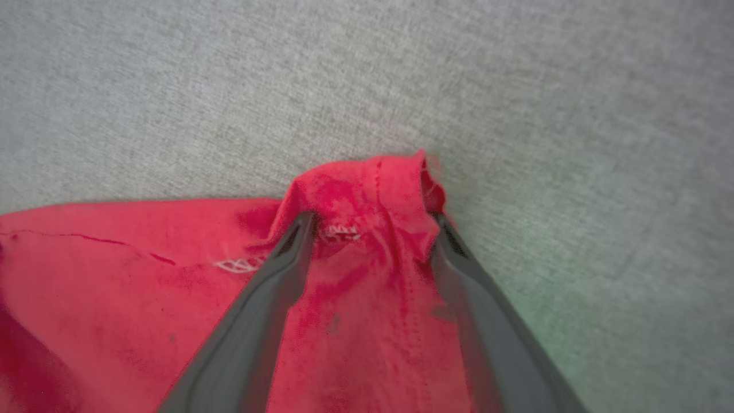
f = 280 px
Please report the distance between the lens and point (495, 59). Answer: roughly 8.2 cm
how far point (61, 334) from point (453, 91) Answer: roughly 20.4 cm
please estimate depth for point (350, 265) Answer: roughly 9.8 cm
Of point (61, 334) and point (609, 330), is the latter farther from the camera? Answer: no
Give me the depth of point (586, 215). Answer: roughly 8.3 cm
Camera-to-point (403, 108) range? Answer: roughly 8.8 cm
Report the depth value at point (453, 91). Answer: roughly 8.5 cm
